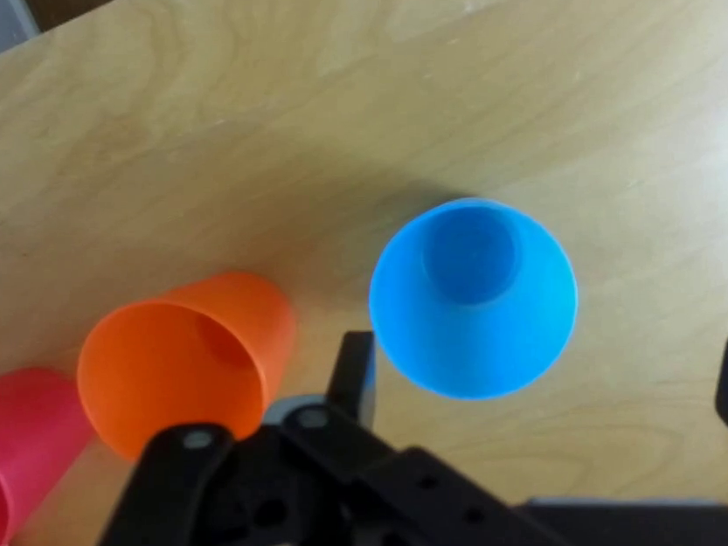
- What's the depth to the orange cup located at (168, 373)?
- 12.1 inches
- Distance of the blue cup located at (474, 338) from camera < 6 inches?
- No
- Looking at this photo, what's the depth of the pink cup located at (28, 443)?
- 12.1 inches
